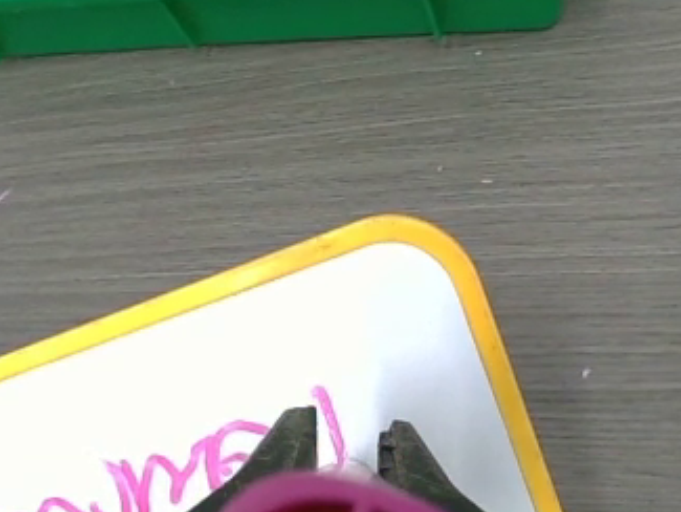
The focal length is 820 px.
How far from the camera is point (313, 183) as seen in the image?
367 millimetres

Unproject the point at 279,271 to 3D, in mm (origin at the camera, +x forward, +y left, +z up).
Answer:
(190, 14, -4)

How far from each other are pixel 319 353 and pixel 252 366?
1.7 cm

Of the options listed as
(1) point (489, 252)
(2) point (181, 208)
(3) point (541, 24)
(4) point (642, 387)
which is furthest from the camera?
(2) point (181, 208)

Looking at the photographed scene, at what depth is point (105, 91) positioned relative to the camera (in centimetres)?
43.3

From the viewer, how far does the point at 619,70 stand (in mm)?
341

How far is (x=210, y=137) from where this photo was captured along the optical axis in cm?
39.8

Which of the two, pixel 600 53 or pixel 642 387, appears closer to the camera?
pixel 642 387

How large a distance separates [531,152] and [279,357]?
0.186m

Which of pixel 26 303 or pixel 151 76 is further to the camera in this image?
pixel 151 76

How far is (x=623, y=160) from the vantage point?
1.061 ft

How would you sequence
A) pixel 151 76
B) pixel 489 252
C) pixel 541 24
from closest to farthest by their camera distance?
1. pixel 489 252
2. pixel 541 24
3. pixel 151 76

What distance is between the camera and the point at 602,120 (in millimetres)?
334

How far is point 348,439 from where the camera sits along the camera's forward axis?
18.9 cm

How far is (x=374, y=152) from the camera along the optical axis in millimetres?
364

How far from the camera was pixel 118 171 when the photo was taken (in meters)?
0.409

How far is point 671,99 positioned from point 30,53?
12.81 inches

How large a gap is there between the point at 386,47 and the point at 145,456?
0.800 feet

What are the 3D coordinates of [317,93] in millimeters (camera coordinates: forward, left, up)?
(387, 10, 74)

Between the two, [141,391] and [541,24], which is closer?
[141,391]

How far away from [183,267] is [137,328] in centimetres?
17.6

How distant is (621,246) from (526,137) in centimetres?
6.3

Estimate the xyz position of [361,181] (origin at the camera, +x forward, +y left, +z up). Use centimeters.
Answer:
(35.9, -0.9, 3.1)
